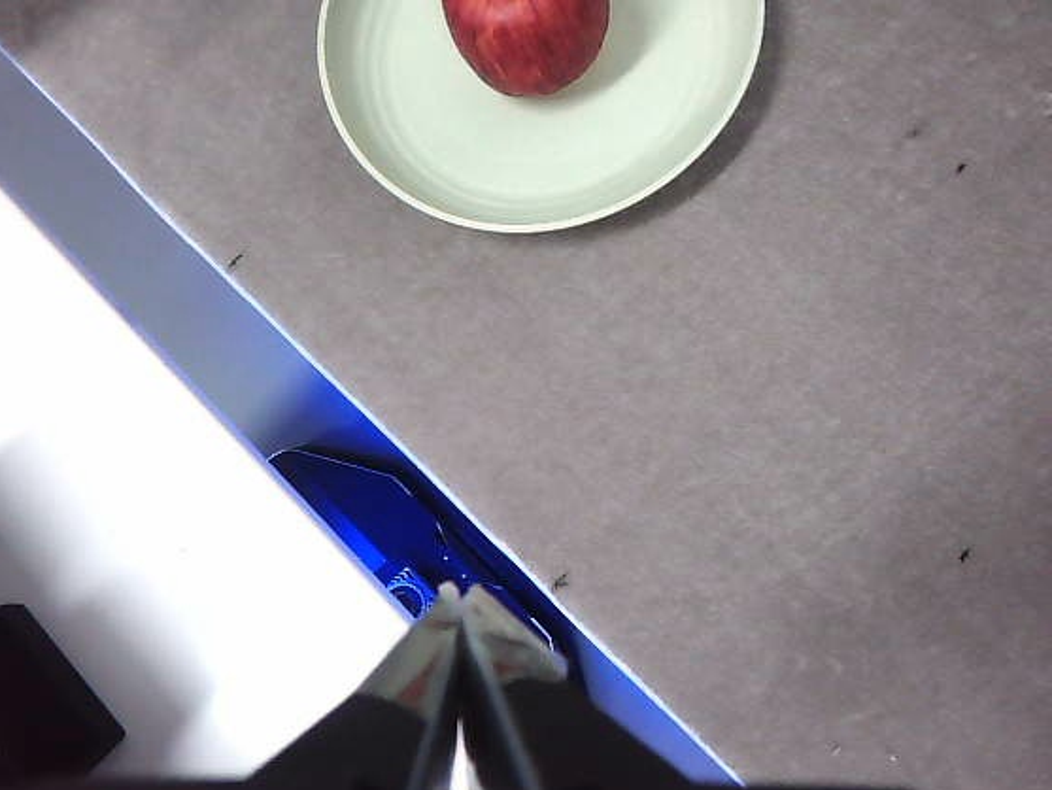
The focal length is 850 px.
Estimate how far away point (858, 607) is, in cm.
35.1
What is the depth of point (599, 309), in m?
0.388
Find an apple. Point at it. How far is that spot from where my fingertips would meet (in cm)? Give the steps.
Where the fingertips would meet: at (461, 614), depth ≈ 13.4 cm
Apple: at (526, 36), depth ≈ 35.0 cm
Ahead = object depth − fingertip depth = 35.0 − 13.4 = 21.6 cm
Right of the fingertips ≈ 2.6 cm
Down from the fingertips ≈ -19.5 cm
Total distance = √(ahead² + right² + down²) = √(21.6² + 2.6² + (-19.5)²) = 29.2 cm
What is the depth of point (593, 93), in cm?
40.2
